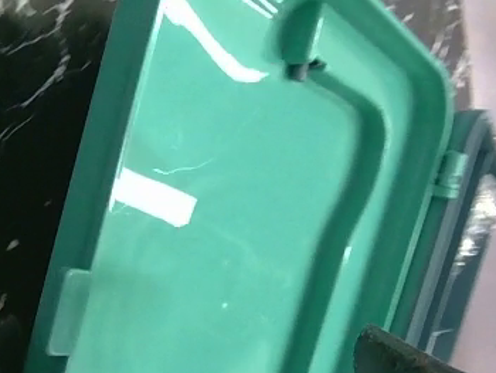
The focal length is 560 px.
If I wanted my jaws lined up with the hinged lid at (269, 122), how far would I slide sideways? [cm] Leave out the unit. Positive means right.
3

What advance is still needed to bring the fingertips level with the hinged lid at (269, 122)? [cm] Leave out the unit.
7

